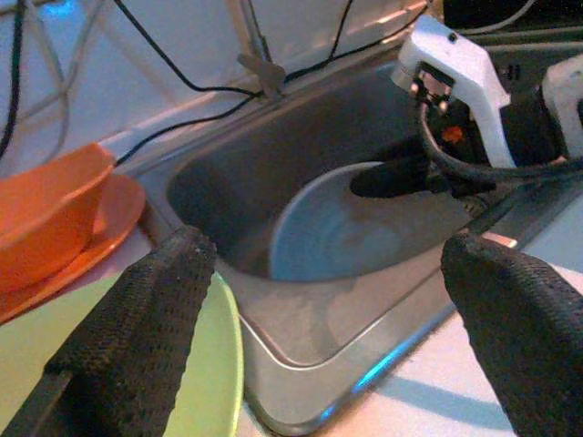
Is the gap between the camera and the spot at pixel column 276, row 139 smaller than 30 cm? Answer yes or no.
no

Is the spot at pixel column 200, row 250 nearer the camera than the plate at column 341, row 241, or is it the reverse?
Closer: the spot at pixel column 200, row 250

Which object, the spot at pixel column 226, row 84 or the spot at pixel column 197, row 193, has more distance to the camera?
The spot at pixel column 226, row 84.

